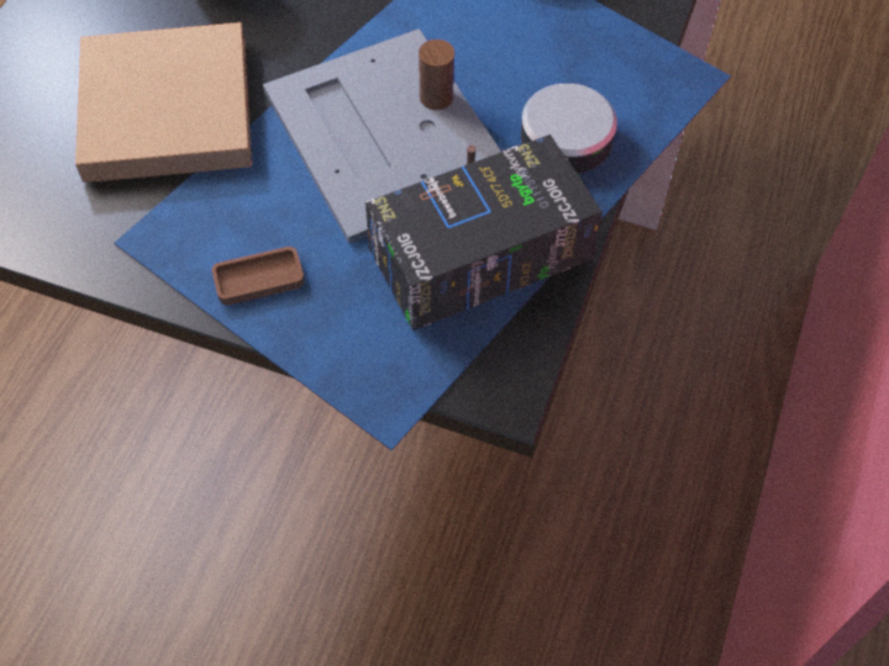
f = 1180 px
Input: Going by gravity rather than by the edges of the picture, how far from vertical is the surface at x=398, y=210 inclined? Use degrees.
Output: 90 deg
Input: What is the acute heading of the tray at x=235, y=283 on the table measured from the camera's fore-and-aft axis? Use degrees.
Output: 73 deg
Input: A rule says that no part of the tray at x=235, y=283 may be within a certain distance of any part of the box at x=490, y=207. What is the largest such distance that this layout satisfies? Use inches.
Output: 2.4 inches
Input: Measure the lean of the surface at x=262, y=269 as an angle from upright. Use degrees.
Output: 90 deg
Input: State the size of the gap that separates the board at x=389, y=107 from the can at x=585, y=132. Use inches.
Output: 0.8 inches
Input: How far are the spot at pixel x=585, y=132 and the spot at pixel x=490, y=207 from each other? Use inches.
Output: 5.7 inches
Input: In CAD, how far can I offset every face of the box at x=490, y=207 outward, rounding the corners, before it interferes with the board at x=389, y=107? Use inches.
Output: 0.5 inches
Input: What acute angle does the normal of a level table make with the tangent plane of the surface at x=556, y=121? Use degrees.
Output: 90 deg
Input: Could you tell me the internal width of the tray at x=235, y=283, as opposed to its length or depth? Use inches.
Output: 1.2 inches
